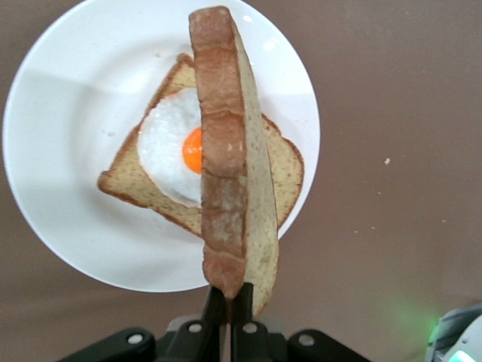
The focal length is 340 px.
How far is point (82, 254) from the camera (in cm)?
24.0
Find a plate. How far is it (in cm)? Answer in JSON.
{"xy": [69, 81], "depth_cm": 21.4}
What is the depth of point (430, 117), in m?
0.391
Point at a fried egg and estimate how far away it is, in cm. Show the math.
Location: (178, 146)
Opposite edges: (169, 95), (169, 197)
Apparent span = 197 - 95 = 102 px
Real span ≈ 7.4 cm
Distance = focal length * real span / apparent span = 340 * 7.4 / 102 = 24.7 cm
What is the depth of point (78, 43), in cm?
20.7
